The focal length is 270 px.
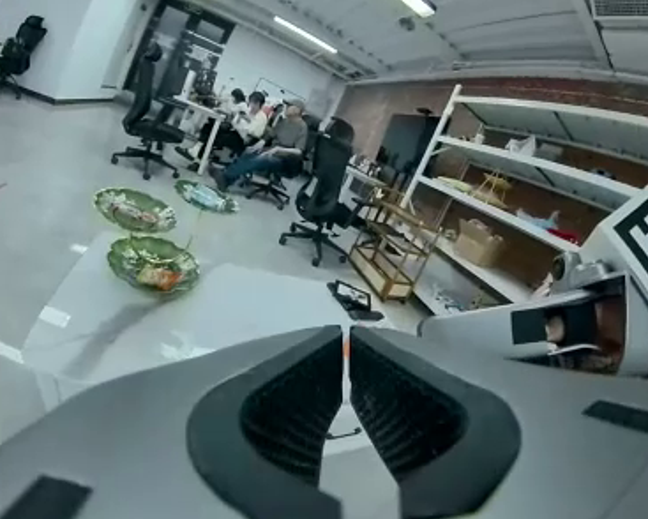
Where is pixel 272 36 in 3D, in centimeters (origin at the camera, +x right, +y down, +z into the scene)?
(-109.8, -425.0, 398.5)

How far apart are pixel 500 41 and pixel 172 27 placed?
588.6 centimetres

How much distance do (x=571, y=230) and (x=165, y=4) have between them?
7.40 metres

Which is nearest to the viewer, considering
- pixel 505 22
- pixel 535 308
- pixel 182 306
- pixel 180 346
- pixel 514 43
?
pixel 535 308

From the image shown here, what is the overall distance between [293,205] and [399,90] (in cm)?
268.1

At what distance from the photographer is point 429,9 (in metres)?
1.59

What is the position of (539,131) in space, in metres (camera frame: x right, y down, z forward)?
(1.865, -1.015, 1.695)

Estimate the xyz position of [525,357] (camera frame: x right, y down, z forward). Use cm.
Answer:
(11.0, 6.1, 12.8)

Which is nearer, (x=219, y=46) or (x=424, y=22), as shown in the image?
(x=424, y=22)

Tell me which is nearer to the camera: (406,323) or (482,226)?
(482,226)

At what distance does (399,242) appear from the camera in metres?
2.02

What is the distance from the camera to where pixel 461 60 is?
8.786 ft

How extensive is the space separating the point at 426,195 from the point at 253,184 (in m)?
2.12

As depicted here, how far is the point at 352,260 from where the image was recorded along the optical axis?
8.176 ft

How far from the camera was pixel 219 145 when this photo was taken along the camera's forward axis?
9.613 ft

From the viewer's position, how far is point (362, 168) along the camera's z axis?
369.5 centimetres

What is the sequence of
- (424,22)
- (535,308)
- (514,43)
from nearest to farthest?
(535,308) → (514,43) → (424,22)

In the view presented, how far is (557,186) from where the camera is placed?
1.62 meters

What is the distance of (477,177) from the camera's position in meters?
2.34

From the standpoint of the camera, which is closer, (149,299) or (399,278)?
(149,299)

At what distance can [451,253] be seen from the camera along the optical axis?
1.86m

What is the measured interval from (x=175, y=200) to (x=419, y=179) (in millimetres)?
2151

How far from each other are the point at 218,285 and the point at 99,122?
381.5 centimetres
